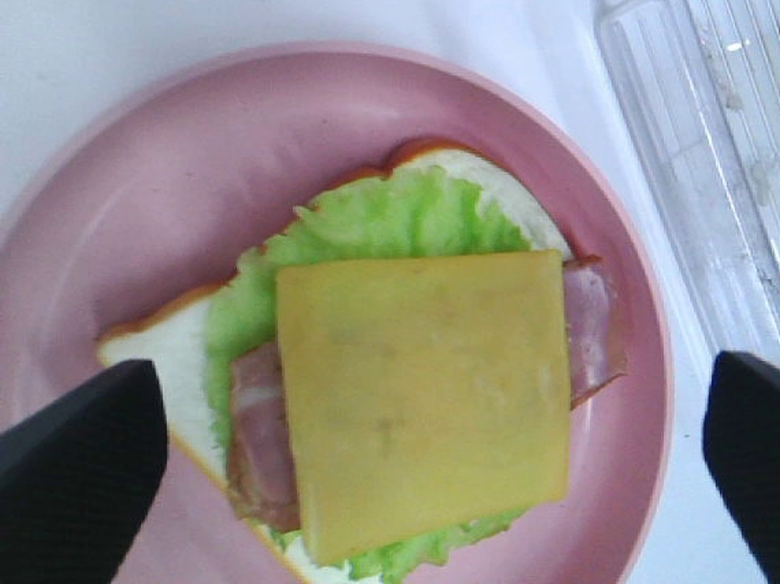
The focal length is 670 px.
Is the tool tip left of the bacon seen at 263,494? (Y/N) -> N
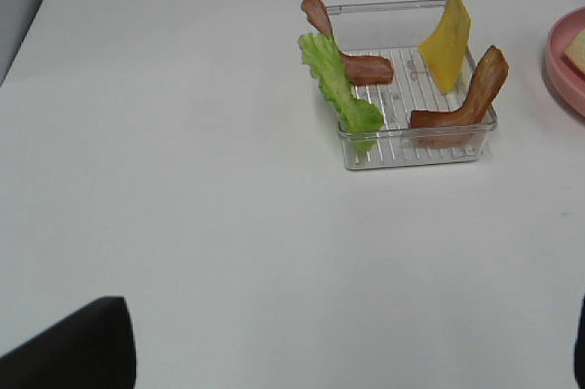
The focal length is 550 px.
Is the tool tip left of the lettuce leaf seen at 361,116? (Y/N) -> Y
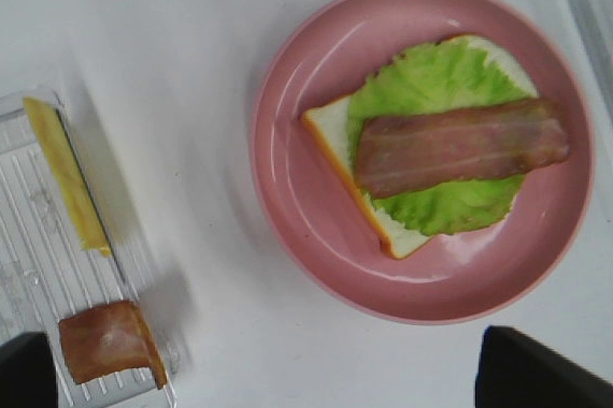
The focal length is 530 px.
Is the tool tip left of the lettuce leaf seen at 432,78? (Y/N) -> Y
